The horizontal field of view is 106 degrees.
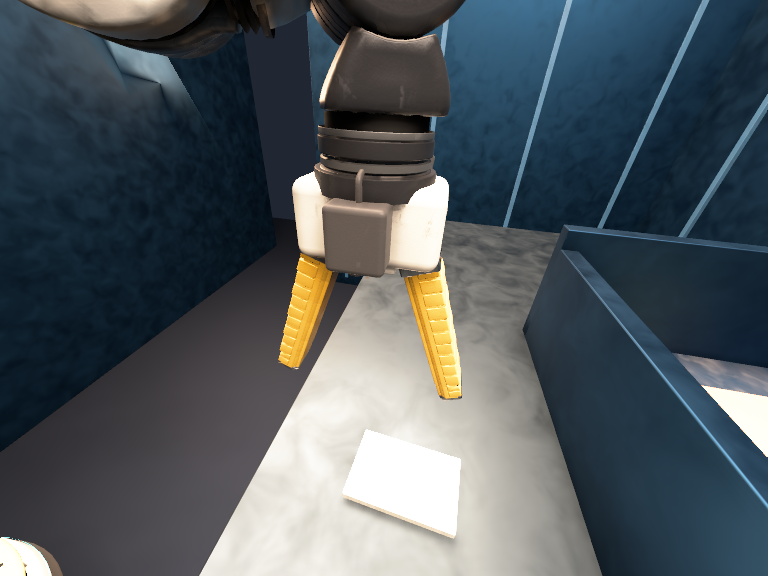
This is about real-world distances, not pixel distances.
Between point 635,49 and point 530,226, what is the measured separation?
703mm

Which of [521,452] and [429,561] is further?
[521,452]

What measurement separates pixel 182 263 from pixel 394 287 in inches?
51.04

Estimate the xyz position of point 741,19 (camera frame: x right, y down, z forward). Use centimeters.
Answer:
(119.0, -89.4, 95.7)

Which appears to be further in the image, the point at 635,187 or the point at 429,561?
the point at 635,187

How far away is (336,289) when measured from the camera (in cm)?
176.0

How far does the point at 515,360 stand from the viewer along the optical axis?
0.458 m

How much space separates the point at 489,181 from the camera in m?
1.358

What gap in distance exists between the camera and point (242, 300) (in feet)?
5.290

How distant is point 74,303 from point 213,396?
0.571 m

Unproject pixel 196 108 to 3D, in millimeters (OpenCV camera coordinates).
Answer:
(-893, -855, 1368)

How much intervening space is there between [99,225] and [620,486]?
152.4 cm

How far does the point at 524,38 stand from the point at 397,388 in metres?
1.379

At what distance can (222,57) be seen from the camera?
57.97 inches

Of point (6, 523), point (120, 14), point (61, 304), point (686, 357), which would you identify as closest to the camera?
point (120, 14)

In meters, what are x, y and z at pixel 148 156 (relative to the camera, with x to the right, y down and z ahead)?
(-0.968, -0.540, 1.181)

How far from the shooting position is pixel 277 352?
50.76 inches

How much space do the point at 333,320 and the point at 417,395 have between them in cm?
115.4

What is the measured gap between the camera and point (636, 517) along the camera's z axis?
219 mm

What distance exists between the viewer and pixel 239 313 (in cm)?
151.2

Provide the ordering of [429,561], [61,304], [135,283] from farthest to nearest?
[135,283]
[61,304]
[429,561]

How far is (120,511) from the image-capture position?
0.769m
